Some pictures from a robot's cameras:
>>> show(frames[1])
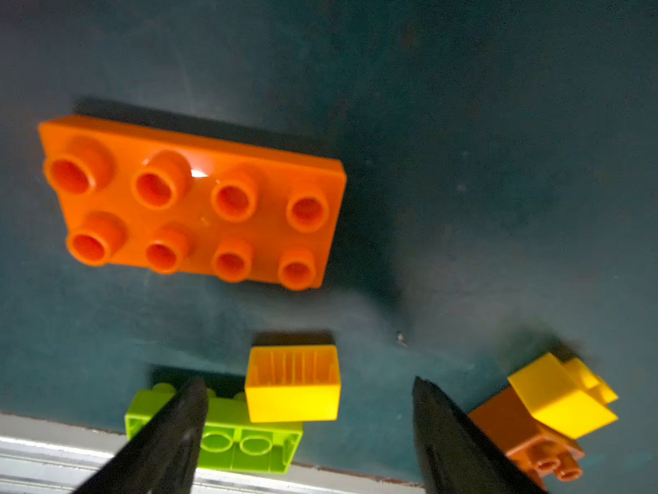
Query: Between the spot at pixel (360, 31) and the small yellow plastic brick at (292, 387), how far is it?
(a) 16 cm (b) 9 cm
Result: b
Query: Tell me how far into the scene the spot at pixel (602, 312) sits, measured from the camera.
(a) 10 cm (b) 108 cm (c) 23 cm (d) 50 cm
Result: a
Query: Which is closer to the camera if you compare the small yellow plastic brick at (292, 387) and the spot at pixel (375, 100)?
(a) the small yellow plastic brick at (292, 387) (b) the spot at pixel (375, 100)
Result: b
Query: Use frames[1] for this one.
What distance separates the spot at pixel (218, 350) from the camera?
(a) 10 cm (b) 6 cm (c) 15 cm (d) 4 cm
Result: a
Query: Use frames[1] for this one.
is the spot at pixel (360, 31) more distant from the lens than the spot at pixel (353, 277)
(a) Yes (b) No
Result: b
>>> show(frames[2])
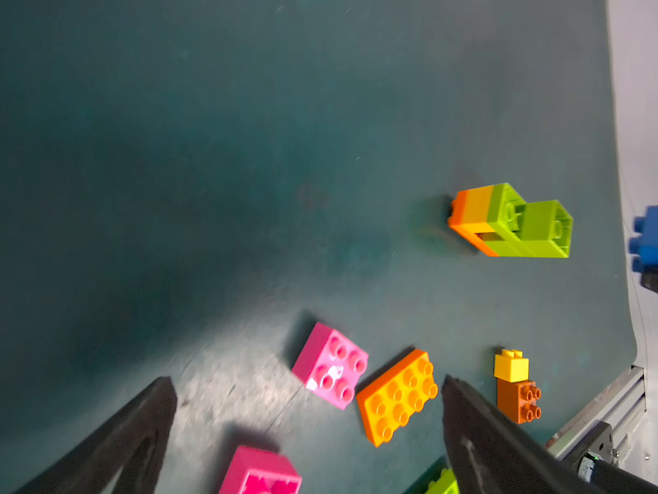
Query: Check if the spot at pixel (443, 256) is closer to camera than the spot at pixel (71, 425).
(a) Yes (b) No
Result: b
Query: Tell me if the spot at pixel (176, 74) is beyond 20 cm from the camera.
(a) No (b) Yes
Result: a
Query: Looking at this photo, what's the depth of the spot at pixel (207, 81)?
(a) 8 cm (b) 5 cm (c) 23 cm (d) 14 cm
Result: d
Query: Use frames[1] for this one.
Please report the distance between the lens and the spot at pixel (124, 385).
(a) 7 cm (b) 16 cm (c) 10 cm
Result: c
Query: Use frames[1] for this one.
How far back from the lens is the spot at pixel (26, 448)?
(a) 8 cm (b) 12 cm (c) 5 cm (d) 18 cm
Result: b
